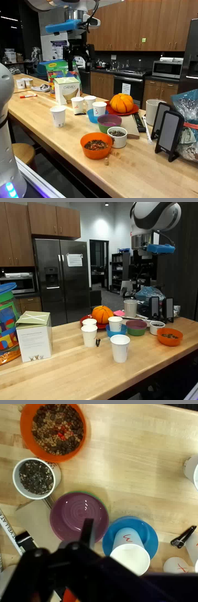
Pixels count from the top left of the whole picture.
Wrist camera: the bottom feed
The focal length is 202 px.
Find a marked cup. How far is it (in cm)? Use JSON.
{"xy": [127, 538], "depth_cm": 40.8}
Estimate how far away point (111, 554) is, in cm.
39.7
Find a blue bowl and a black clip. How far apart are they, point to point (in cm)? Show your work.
Blue bowl: pixel (147, 533), depth ≈ 44.9 cm
Black clip: pixel (183, 537), depth ≈ 48.5 cm
Offset across the image ≈ 9.2 cm
Depth offset = 48.5 − 44.9 = 3.6 cm
Distance = √(offset across the image² + depth offset²) = √(9.2² + 3.6²) = 9.9 cm
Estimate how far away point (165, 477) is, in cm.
43.8
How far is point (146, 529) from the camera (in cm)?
44.6
